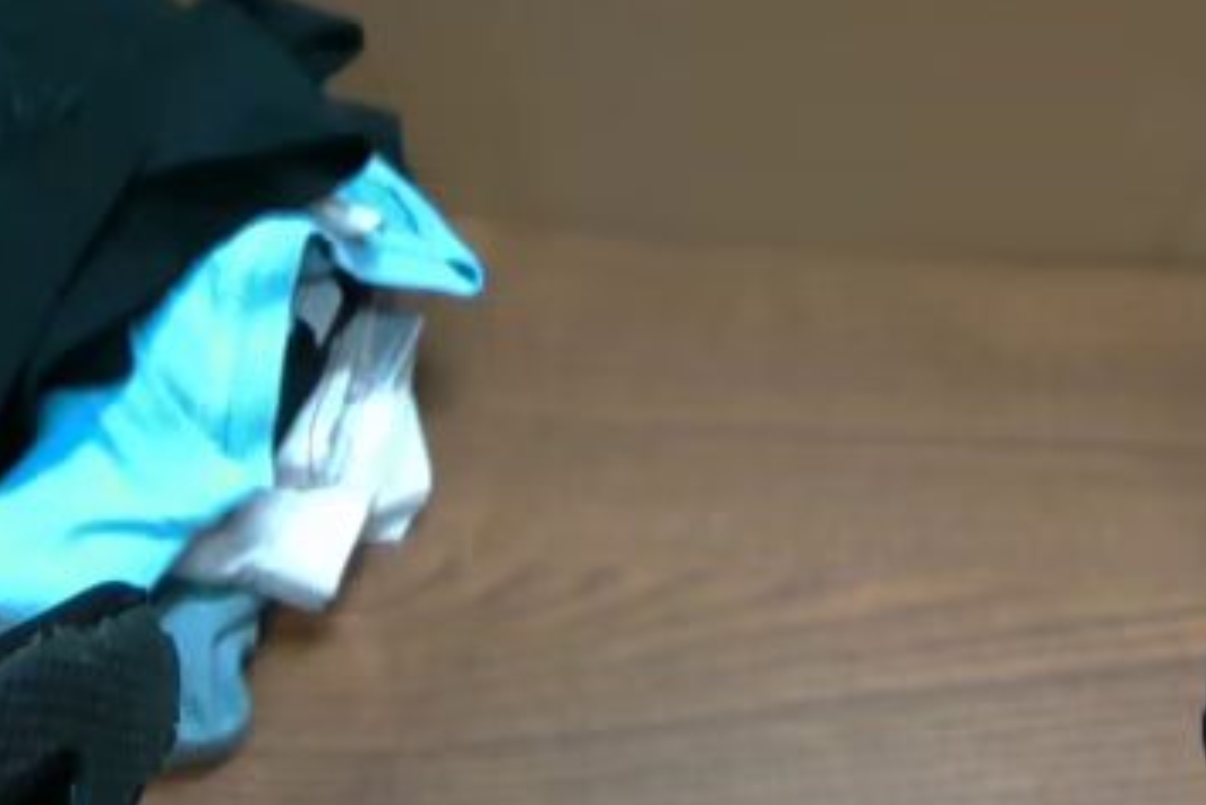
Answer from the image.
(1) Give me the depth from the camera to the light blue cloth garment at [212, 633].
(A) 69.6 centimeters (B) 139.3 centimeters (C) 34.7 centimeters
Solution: C
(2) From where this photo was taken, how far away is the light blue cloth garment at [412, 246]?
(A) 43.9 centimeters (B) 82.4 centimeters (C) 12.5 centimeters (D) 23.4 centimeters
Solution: A
